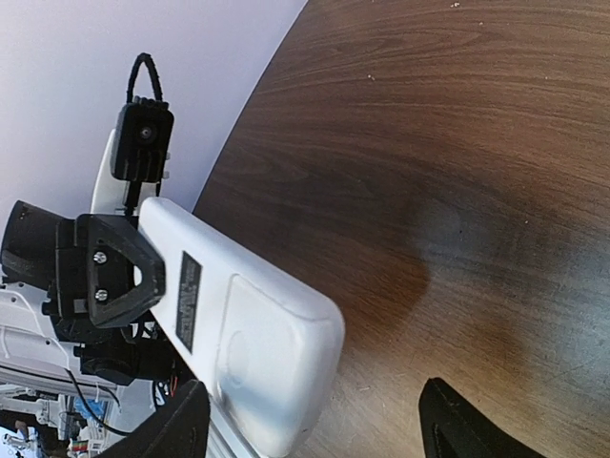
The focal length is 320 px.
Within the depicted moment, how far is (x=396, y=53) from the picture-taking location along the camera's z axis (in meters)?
0.328

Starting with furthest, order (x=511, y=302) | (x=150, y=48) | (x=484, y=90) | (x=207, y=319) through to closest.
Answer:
(x=150, y=48) → (x=484, y=90) → (x=511, y=302) → (x=207, y=319)

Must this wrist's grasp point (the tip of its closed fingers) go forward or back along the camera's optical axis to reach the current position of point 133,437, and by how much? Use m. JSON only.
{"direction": "back", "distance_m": 0.036}

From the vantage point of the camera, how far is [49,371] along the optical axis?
0.470 metres

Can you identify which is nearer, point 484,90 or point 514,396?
point 514,396

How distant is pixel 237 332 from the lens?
0.292ft

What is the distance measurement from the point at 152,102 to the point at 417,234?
0.214 m

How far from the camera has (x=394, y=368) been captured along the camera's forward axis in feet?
0.723

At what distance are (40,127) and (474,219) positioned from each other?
59.8cm

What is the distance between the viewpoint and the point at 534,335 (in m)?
0.162

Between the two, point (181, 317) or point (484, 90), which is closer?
point (181, 317)

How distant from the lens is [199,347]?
10.5 cm

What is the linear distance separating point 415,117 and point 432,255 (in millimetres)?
135

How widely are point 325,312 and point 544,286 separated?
0.174m

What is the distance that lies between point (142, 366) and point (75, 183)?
31.9cm

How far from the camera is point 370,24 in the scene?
38.2cm

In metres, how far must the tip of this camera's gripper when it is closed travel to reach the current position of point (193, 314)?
0.052

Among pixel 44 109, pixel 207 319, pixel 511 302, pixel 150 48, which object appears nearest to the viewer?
pixel 207 319

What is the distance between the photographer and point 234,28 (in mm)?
540

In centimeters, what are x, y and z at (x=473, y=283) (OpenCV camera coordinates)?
(11.3, 3.9, 20.3)

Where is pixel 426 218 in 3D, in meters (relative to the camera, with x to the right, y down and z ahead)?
(0.092, -0.006, 0.245)

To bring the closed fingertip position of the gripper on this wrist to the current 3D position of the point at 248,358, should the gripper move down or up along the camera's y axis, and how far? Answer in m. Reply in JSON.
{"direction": "up", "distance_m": 0.018}

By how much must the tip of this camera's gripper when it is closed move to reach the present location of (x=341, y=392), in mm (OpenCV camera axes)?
(25, 81, 150)

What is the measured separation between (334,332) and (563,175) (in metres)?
0.209

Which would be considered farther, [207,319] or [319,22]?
[319,22]

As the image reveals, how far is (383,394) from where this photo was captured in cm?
21.8

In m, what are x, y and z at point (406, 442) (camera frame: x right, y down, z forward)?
(0.070, 0.155, 0.190)
